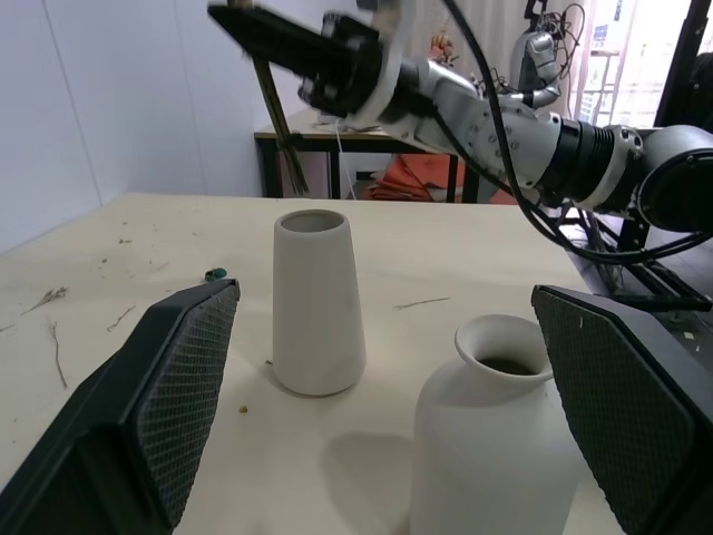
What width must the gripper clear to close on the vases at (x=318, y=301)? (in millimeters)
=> About 65 mm, judging by the image.
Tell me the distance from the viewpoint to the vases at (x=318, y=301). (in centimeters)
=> About 31.6 cm from the camera.
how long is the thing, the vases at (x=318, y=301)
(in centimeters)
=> That's around 14.8 cm.
